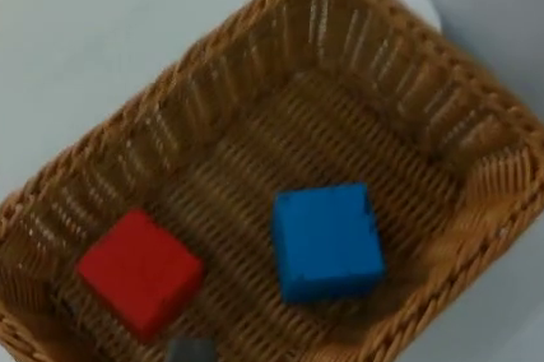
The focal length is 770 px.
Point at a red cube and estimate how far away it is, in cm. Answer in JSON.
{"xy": [138, 273], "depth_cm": 40.8}
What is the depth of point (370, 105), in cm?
49.2
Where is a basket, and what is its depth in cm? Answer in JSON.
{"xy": [472, 168], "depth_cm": 46.4}
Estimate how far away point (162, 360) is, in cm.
44.1
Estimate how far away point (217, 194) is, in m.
0.48
